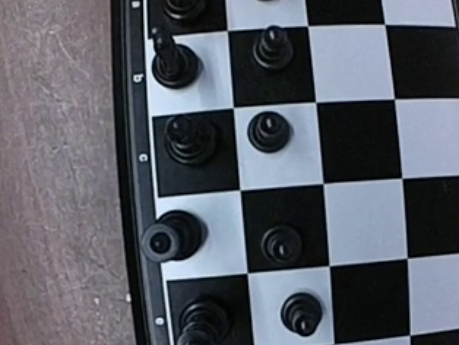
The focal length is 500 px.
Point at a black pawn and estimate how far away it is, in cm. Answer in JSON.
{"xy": [271, 46], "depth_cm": 16.3}
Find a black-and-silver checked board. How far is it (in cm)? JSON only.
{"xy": [446, 173], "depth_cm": 18.9}
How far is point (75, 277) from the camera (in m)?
0.203
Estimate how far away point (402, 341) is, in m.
0.194
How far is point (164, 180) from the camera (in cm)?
18.4
